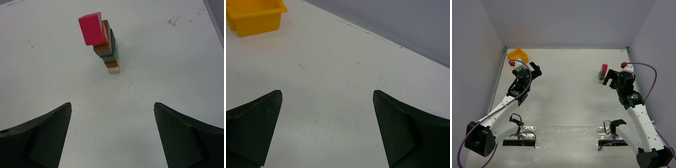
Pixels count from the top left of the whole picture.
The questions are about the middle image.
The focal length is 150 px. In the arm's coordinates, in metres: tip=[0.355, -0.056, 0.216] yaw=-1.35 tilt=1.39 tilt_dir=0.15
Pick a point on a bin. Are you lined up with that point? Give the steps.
Bin: at (248, 5)
Going straight down, the gripper lands at: (292, 135)
Error right in the image ~ -0.167 m
Error up in the image ~ 0.324 m
Image right, in the arm's axes = (cos(yaw), sin(yaw)) = (cos(-1.35), sin(-1.35)) = (0.219, -0.976)
Image up, in the arm's axes = (-sin(yaw), cos(yaw)) = (0.976, 0.219)
Move = error right * image right + error up * image up = -0.167 * (0.219, -0.976) + 0.324 * (0.976, 0.219) = (0.280, 0.234) m
Goal = tip + move = (0.355, -0.056) + (0.280, 0.234) = (0.635, 0.178) m
Length of the move = sqrt(0.280**2 + 0.234**2) = 0.365 m
Lined up (within 0.02 m)? 0.365 >= 0.02, so no
